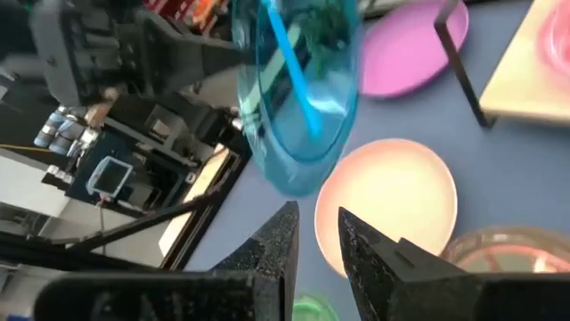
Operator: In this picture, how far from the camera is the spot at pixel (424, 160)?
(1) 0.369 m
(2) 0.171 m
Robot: 1
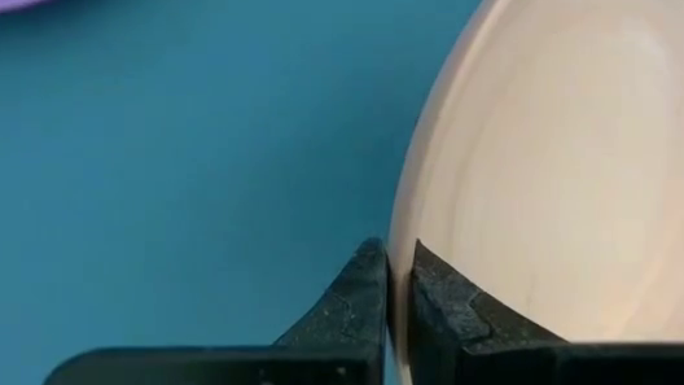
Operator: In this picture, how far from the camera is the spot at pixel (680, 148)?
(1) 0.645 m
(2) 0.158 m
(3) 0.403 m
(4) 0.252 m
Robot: 2
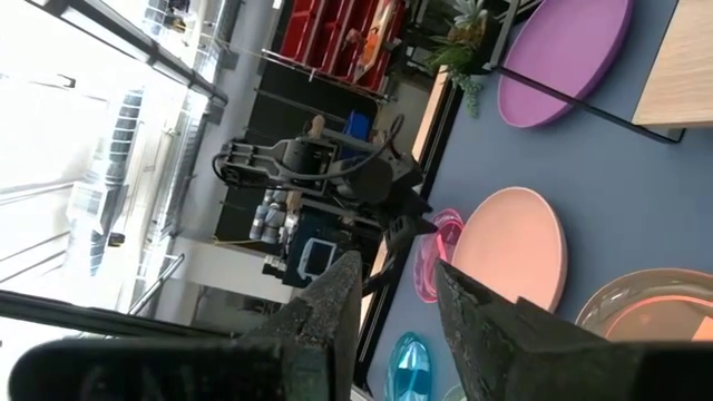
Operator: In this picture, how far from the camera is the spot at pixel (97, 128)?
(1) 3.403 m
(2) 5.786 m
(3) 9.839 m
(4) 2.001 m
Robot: 1
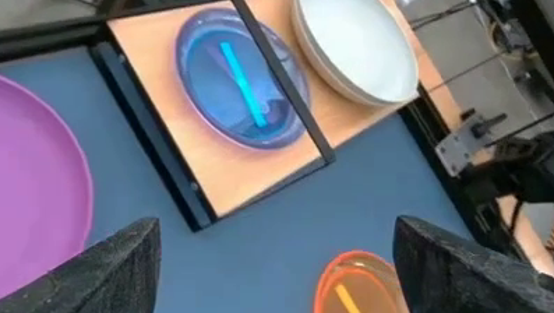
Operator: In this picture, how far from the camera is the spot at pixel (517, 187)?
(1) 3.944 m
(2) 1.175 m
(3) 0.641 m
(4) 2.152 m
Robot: 3
